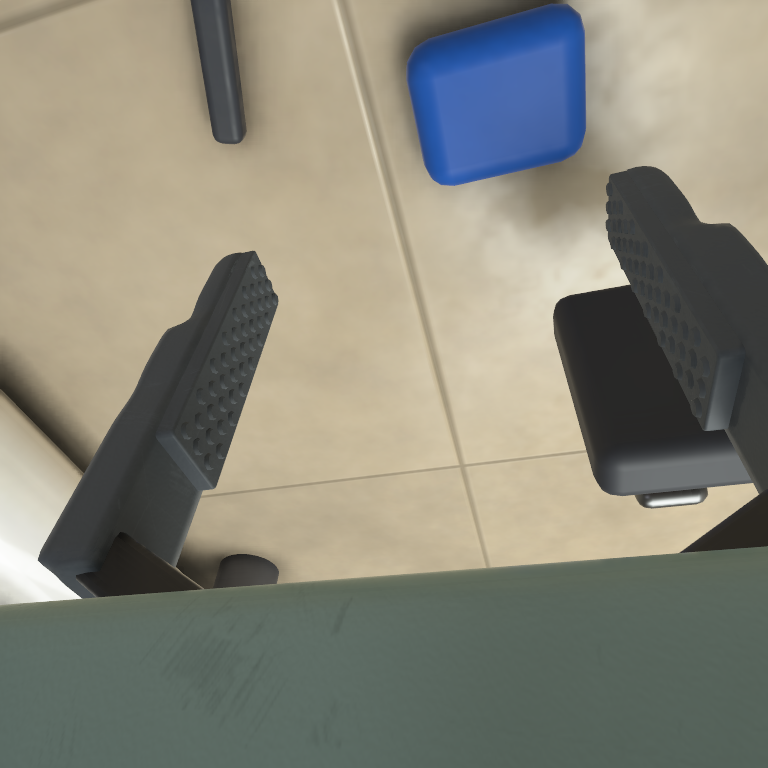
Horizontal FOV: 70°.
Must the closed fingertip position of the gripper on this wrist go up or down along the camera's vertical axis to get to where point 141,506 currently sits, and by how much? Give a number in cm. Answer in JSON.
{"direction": "down", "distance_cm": 5.2}

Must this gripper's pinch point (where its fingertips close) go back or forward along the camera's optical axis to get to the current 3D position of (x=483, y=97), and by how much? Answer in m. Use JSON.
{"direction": "forward", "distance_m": 0.273}

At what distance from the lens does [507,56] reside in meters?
0.385

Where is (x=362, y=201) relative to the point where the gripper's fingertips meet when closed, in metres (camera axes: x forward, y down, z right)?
(0.379, -0.136, -0.030)

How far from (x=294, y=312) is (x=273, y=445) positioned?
0.230 meters

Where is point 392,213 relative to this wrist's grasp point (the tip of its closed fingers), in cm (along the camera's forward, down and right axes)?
(38.6, -12.6, -0.2)

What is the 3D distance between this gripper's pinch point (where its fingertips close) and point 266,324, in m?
0.043

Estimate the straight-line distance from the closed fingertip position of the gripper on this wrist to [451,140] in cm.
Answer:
33.6

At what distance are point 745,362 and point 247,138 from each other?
484 mm

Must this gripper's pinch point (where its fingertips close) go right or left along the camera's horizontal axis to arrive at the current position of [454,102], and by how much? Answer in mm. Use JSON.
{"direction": "right", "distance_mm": 42}

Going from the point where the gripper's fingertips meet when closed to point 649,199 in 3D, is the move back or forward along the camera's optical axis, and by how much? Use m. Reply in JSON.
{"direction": "back", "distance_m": 0.027}

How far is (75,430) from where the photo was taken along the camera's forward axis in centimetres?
75.6

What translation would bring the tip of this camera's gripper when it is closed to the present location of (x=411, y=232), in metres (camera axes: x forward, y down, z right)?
(0.398, -0.112, 0.016)

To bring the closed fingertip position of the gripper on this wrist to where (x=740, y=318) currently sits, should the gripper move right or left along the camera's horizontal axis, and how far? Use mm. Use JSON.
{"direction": "right", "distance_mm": 38}

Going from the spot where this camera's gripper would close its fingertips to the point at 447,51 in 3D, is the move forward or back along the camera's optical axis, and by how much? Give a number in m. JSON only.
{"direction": "forward", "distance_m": 0.260}

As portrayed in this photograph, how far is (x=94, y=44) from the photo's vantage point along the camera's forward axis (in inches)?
17.08

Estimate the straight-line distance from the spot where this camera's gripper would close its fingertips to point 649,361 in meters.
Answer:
0.299

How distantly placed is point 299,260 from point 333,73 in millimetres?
175

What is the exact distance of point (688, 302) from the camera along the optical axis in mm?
82

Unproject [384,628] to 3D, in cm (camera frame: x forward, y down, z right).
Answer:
(4.1, 1.8, 0.0)
